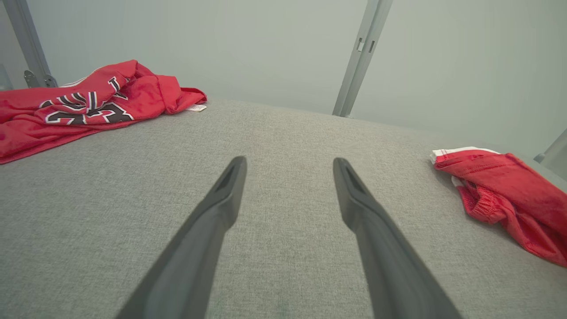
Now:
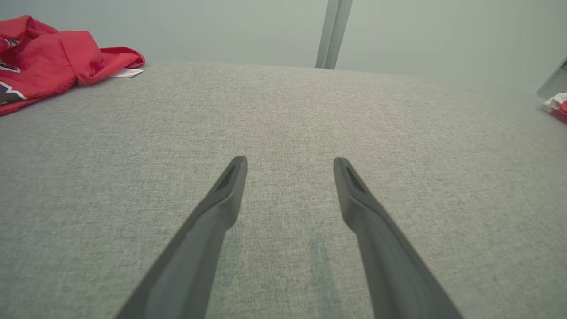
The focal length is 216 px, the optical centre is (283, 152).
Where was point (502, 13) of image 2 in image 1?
[507, 79]
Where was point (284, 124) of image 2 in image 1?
[302, 159]
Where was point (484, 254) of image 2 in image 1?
[424, 262]
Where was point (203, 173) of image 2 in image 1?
[249, 185]
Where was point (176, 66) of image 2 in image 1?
[228, 105]
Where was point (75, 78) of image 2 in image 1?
[164, 109]
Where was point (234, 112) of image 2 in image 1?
[269, 147]
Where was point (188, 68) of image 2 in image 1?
[236, 108]
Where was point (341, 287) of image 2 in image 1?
[326, 262]
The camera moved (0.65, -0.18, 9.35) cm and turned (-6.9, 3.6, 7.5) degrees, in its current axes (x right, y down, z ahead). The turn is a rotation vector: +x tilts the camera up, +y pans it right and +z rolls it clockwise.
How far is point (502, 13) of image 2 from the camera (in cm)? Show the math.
Same point in image 1: (507, 79)
Lens distortion: too large to triangulate
Depth: about 66.0 cm
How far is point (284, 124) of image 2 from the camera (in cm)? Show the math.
Same point in image 1: (302, 159)
Lens distortion: small
Corrected for the turn = (302, 159) rotated by (6.9, -3.6, -7.5) degrees = (287, 131)
Shift in y = 131 - 124 = 7 px, too small to triangulate
Depth: about 20.8 cm
